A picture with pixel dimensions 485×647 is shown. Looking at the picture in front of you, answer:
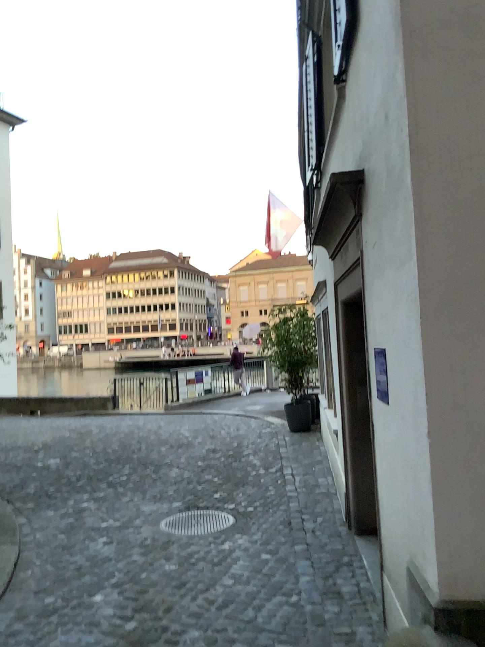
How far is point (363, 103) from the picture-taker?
9.39 feet

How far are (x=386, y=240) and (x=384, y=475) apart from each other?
1.10 metres

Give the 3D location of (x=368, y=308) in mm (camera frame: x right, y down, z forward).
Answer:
(708, -45, 2988)

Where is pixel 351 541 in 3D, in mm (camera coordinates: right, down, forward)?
(906, 1854, 4441)

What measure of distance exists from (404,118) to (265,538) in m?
3.61

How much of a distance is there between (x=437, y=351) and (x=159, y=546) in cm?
323

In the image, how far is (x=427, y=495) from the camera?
2141mm

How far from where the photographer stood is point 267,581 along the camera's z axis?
374 centimetres

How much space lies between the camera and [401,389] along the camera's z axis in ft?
7.57

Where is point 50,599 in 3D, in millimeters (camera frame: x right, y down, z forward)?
(-1252, 1852, 3525)

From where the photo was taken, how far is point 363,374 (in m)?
4.35

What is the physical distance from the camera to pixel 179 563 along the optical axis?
4.05 m

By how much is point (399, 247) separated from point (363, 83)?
1.13 metres

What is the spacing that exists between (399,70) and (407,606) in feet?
7.03

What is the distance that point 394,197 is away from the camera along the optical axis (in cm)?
225

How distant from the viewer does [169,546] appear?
171 inches

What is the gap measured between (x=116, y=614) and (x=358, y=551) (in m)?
1.91

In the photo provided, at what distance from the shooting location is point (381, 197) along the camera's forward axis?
8.28ft
